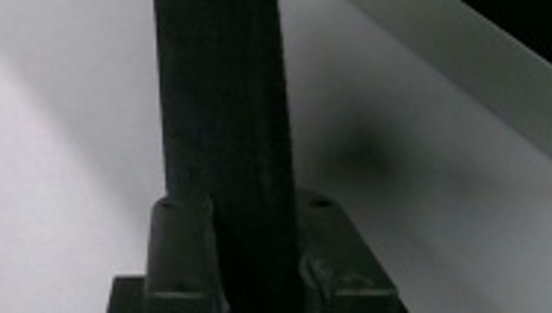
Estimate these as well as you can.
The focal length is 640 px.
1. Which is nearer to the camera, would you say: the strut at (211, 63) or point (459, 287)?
strut at (211, 63)
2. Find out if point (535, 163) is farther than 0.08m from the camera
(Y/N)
Y
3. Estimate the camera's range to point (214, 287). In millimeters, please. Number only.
75
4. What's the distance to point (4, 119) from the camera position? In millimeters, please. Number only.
168
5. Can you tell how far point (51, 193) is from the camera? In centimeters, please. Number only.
15.8
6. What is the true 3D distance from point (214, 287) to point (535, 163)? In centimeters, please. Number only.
9.7
